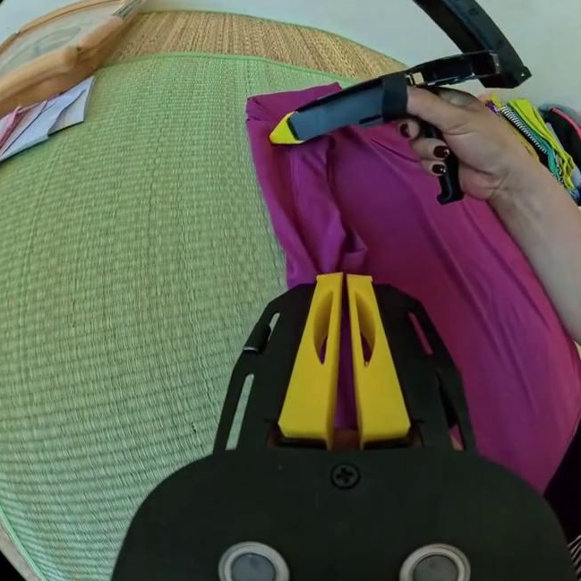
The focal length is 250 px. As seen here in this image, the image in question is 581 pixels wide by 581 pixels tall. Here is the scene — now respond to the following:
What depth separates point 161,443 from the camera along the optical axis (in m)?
0.151

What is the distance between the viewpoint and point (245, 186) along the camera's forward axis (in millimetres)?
239

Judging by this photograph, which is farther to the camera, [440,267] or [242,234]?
[440,267]

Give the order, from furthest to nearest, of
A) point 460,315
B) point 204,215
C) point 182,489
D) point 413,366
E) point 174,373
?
point 460,315
point 204,215
point 174,373
point 413,366
point 182,489

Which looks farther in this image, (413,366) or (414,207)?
(414,207)

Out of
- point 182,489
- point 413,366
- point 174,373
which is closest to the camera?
point 182,489

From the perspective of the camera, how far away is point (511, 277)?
32.1 centimetres

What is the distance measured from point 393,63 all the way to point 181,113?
0.690m

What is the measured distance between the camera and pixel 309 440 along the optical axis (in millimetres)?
63

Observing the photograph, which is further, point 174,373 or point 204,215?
point 204,215

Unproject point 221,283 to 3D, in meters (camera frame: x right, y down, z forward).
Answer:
(-0.056, -0.006, 0.203)

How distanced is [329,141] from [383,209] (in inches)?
4.19

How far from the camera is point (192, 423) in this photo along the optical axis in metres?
0.162

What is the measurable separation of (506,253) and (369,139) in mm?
317

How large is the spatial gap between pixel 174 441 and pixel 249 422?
0.133 meters

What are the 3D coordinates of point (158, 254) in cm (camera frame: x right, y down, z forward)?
(-10.9, -2.8, 19.6)

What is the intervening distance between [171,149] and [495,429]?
1.605 feet

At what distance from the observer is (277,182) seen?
0.238 m

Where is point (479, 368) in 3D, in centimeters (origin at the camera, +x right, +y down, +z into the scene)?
(22.3, 9.8, 23.9)

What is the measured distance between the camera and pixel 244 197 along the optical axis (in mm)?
235

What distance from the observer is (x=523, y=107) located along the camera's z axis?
525 millimetres

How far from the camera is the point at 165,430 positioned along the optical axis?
156mm

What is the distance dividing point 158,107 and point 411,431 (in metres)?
0.375
